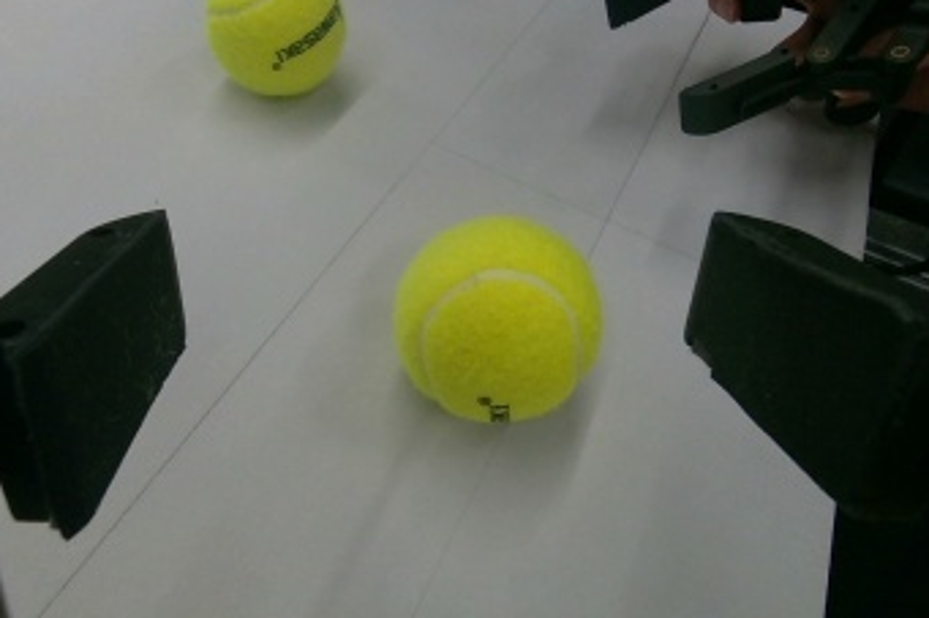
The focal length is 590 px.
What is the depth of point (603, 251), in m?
0.261
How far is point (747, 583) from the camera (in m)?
0.183
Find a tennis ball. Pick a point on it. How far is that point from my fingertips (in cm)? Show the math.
Where the fingertips would meet: at (423, 265), depth: about 10.8 cm
Tennis ball: at (497, 306), depth: about 16.5 cm
Ahead = object depth - fingertip depth = 16.5 - 10.8 = 5.7 cm
Right of the fingertips: about 2.3 cm
Down from the fingertips: about 0.9 cm
Total distance = sqrt(ahead^2 + right^2 + down^2) = sqrt(5.7^2 + 2.3^2 + 0.9^2) = 6.2 cm
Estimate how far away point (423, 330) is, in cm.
17.6
